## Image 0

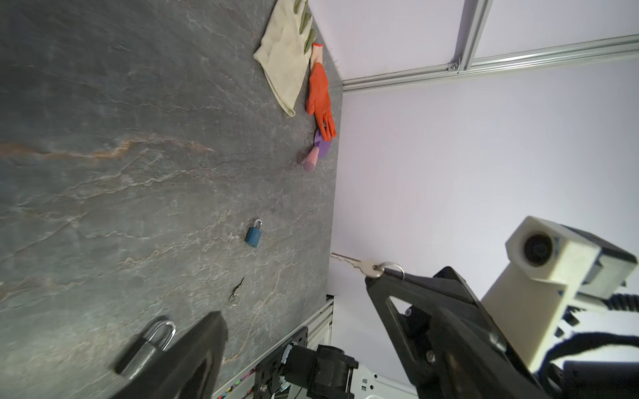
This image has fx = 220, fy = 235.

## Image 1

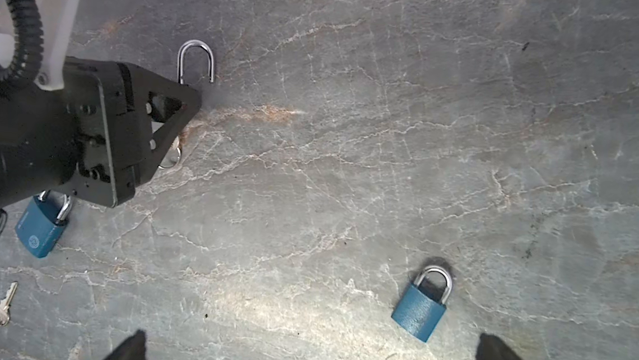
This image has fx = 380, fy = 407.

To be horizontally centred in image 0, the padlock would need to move right.
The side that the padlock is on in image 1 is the right.
